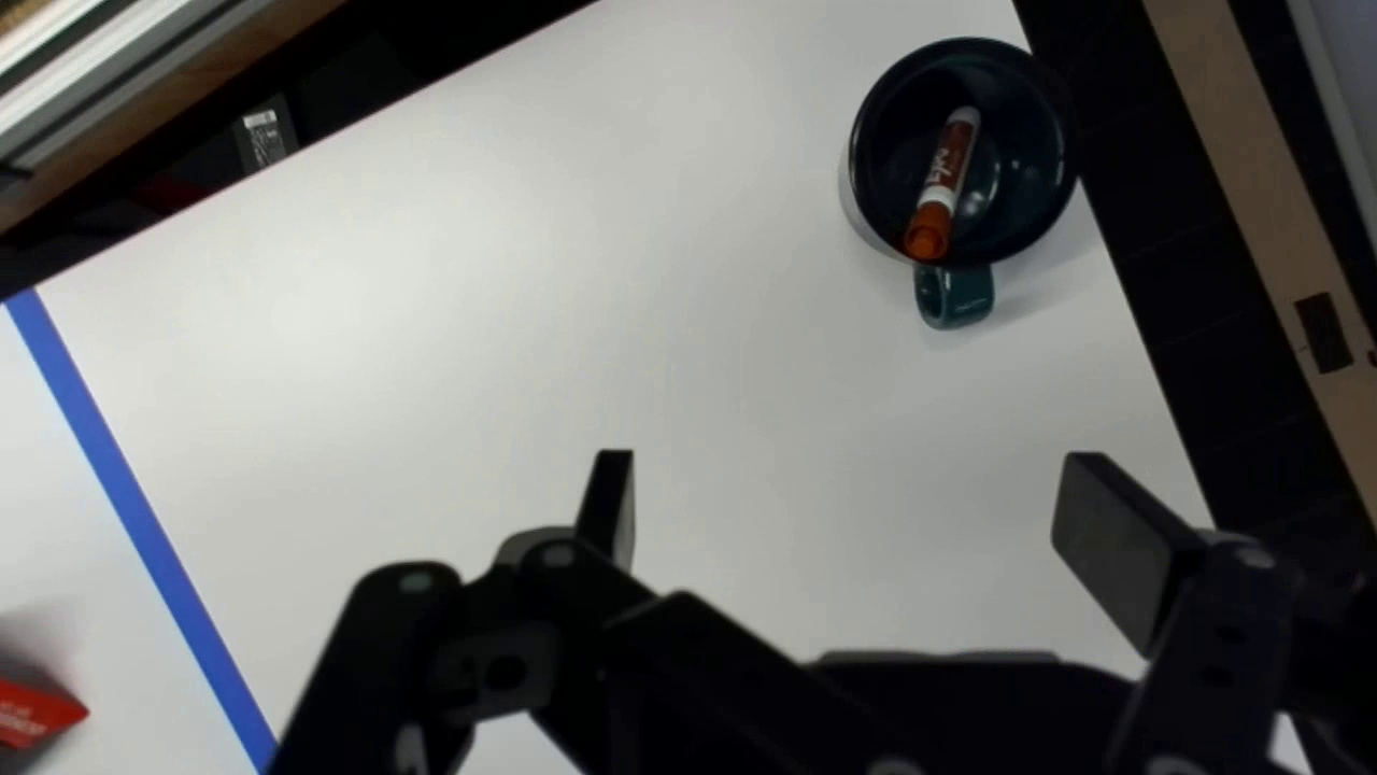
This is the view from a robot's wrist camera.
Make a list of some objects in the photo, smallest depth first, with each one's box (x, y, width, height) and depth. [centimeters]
orange marker: [904, 107, 76, 155]; 35.0 cm
dark green mug: [843, 38, 234, 290]; 40.4 cm
red package: [0, 679, 88, 70]; 52.2 cm

